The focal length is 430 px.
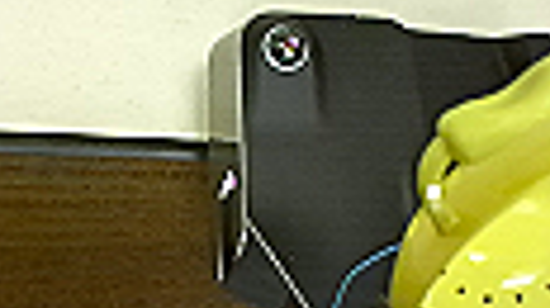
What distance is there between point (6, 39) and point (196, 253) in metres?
0.473

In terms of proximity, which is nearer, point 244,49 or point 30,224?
point 244,49

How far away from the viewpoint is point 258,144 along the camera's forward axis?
0.470 m

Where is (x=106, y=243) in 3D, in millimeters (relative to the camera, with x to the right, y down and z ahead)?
(-266, 143, 721)

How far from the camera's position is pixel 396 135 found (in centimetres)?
49.4

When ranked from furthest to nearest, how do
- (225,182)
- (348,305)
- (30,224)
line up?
1. (30,224)
2. (225,182)
3. (348,305)

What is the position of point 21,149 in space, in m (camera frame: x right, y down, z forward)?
(-0.399, -0.009, 0.719)

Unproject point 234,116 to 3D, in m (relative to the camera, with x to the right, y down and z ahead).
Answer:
(-0.045, -0.044, 0.498)

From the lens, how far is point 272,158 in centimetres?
46.8

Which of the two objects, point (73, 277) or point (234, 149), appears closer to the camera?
point (234, 149)

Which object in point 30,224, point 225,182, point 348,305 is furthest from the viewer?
point 30,224

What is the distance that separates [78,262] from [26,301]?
86 mm

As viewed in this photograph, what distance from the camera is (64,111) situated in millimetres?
741

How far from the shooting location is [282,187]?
460 mm

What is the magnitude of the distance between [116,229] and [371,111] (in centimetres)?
46.6

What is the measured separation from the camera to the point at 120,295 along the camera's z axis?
71.6cm

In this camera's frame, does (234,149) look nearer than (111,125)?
Yes

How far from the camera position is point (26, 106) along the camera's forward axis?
732 millimetres

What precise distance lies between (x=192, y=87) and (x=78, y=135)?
0.656 feet

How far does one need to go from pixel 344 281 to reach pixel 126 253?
42.2 centimetres

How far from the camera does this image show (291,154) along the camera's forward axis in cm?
47.3

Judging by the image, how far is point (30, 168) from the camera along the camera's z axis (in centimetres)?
71.7

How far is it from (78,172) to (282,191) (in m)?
0.422
